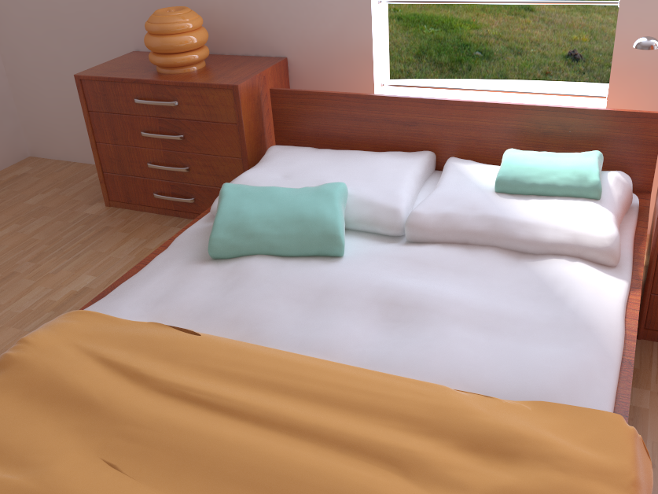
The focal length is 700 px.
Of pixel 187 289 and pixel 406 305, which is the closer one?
pixel 406 305

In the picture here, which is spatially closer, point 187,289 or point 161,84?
point 187,289

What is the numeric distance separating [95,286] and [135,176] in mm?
660

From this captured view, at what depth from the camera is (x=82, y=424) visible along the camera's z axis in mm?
1484

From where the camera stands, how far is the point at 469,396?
147 centimetres

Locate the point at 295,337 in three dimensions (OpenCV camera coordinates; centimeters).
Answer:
(-8, 22, 172)

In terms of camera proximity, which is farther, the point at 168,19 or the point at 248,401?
the point at 168,19

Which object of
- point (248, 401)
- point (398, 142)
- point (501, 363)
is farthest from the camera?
point (398, 142)

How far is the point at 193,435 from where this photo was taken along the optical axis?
141 centimetres

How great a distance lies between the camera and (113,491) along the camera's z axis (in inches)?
51.6

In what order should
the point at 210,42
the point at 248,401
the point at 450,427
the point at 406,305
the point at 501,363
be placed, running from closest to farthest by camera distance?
the point at 450,427 < the point at 248,401 < the point at 501,363 < the point at 406,305 < the point at 210,42

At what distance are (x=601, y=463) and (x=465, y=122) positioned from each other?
4.87ft

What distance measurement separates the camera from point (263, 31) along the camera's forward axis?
9.64 feet

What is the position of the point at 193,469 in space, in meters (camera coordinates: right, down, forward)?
(-0.26, 0.43, 1.35)

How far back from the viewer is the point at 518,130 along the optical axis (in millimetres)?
2438

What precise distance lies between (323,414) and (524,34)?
147 inches

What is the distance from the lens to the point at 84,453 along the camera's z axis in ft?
4.63

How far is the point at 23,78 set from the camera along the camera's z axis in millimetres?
3638

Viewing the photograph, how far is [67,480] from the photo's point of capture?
1.34 metres

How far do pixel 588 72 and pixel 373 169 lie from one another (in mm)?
2693

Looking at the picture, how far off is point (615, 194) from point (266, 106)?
4.61 feet

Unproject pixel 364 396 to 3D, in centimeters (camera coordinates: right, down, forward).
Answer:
(7, 31, 147)

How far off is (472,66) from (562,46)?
0.58m
